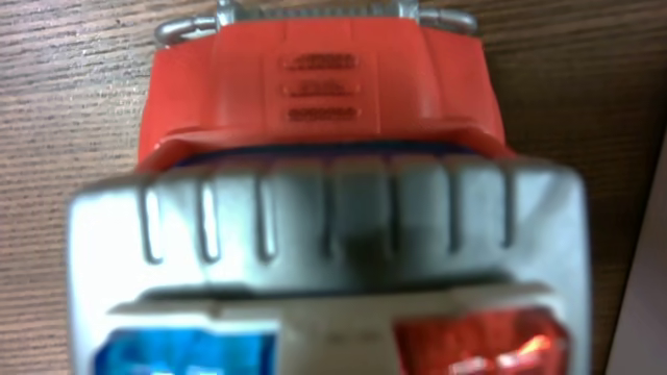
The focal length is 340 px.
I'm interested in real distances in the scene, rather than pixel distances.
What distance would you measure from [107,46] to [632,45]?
0.436 feet

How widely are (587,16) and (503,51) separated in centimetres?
2.2

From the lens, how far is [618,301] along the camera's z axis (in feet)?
0.348

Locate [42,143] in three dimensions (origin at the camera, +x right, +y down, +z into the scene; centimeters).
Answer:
(-7.6, -1.2, 8.7)

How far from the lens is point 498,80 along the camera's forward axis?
0.088 metres

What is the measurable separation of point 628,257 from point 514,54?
0.073 meters

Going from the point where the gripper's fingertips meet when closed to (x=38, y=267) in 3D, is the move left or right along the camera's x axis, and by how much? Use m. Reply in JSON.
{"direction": "left", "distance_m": 0.084}

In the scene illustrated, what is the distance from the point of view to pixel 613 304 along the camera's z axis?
0.106 m

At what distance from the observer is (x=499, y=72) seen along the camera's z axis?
0.286ft

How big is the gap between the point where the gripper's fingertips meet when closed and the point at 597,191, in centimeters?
8.4

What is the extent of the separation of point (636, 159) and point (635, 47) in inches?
1.20

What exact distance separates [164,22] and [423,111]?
0.066m

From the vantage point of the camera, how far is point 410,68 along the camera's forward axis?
0.064 m

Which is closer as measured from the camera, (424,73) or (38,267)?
(424,73)

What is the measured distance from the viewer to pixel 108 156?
0.291ft

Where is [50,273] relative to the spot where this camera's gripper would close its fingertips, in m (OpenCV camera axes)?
(-0.081, -0.009, 0.001)

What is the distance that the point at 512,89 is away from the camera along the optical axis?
88 mm

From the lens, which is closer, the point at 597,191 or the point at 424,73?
the point at 424,73

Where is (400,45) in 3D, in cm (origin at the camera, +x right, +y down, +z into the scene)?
(1.3, -2.8, 6.5)

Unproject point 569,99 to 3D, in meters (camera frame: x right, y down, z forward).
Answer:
(0.063, -0.024, 0.090)

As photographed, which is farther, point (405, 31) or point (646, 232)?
point (646, 232)

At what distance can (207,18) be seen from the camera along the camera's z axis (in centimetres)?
7.9

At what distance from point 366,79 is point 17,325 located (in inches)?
4.86

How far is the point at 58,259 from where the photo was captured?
3.76 inches
